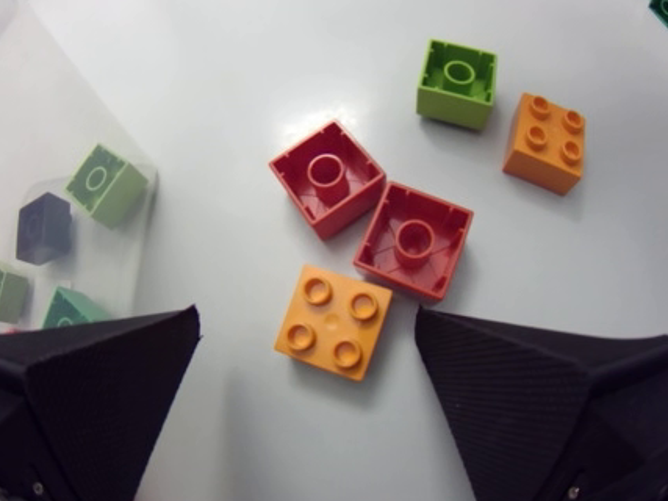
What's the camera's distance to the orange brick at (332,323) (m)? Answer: 0.114 metres, roughly.
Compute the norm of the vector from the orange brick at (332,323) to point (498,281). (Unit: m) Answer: Looks like 0.066 metres.
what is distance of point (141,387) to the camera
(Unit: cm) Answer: Roughly 6.8 centimetres.
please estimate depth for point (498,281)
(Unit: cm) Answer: Roughly 12.6 centimetres from the viewpoint.
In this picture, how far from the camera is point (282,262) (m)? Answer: About 0.141 metres from the camera.
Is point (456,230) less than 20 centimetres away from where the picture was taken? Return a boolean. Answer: True
